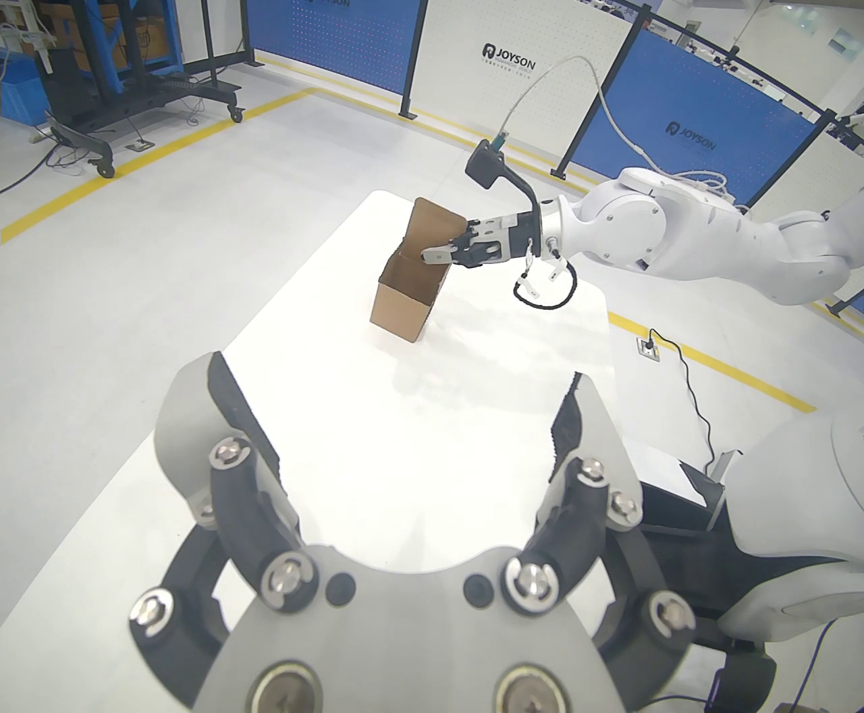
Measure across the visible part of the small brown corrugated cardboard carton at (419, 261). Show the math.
True span ~ 19.1 cm
Endpoints: (388, 331), (444, 208)
Span in the image = sqrt((444 - 388)**2 + (331 - 208)**2) = 135 px
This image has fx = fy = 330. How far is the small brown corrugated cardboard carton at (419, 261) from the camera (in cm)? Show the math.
Distance = focal length * true span / span in the image = 330 * 19.1 / 135 = 46.7 cm
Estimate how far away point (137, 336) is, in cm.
103.8
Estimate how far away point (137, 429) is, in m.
0.882
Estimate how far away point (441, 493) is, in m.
0.386
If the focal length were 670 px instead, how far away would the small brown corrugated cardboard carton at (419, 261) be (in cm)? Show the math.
Distance = focal length * true span / span in the image = 670 * 19.1 / 135 = 94.8 cm
